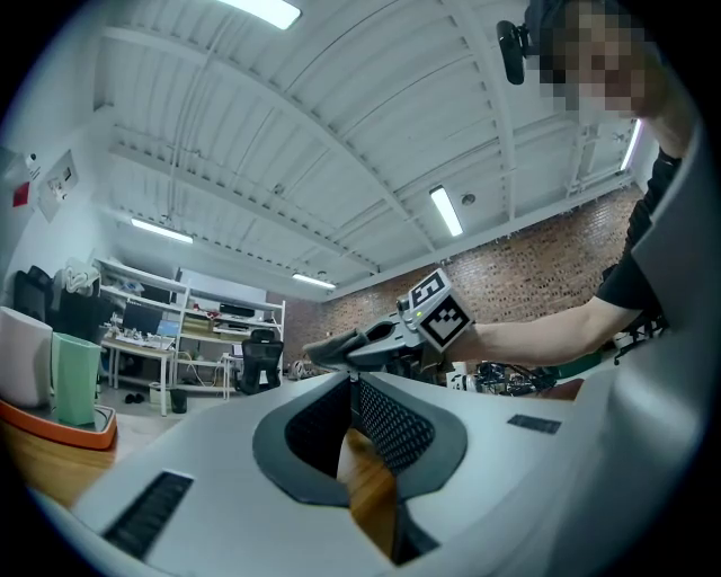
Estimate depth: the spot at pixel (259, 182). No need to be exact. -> approximately 1.9 meters
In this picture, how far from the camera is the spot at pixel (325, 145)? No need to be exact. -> approximately 1.6 meters
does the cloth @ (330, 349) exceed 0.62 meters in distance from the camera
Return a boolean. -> false
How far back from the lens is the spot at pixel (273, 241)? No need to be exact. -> approximately 3.1 meters
